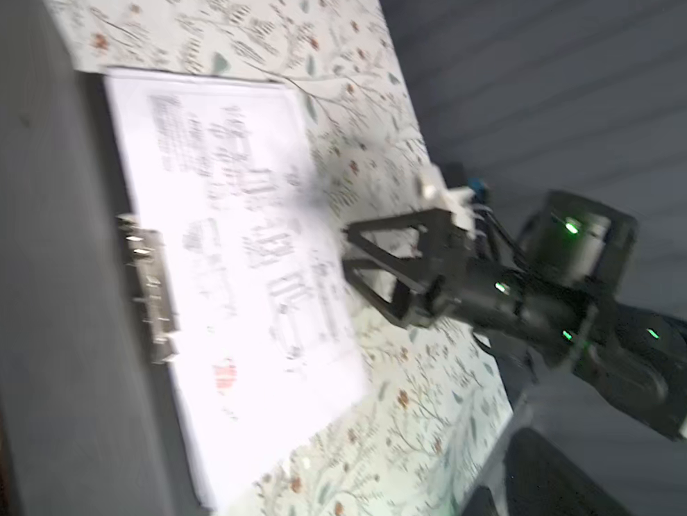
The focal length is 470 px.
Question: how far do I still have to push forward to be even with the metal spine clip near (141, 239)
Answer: The metal spine clip near (141, 239) is 22.0 centimetres ahead.

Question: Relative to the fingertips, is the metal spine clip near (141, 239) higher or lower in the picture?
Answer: In the picture, the metal spine clip near (141, 239) appears higher than the fingertips.

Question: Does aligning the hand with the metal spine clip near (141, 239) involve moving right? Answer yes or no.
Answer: No.

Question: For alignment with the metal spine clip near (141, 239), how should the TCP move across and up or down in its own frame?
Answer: To center the metal spine clip near (141, 239) on the tool axis, the gripper moves 9.0 centimetres left and 9.0 centimetres down.

